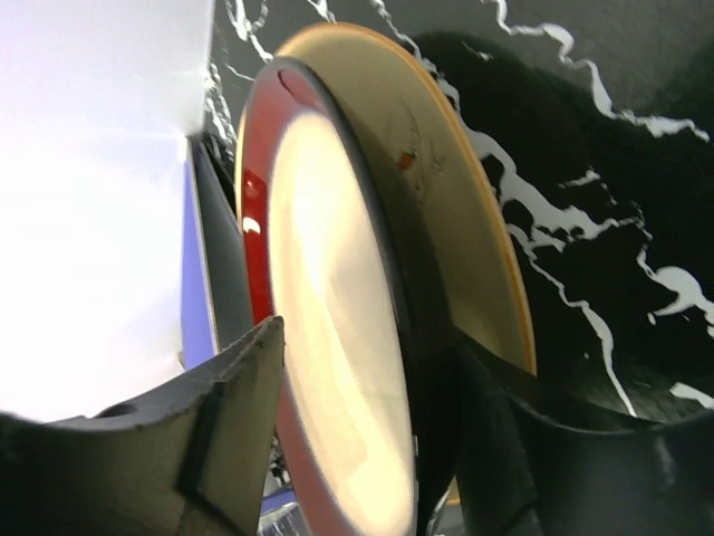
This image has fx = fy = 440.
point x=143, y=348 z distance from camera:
24.1 in
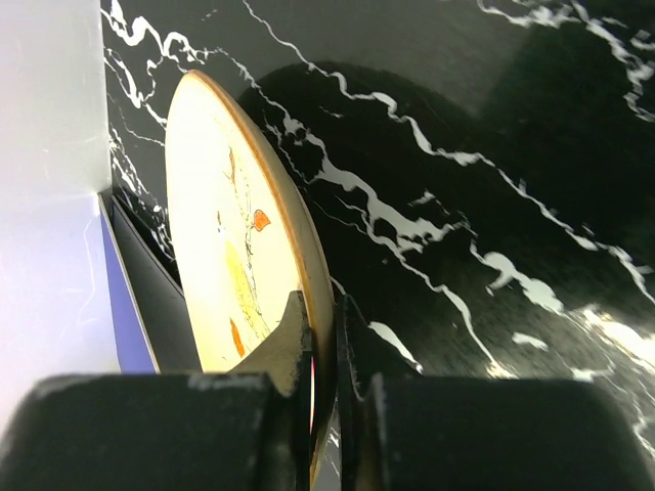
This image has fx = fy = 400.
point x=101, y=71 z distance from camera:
11.6 in
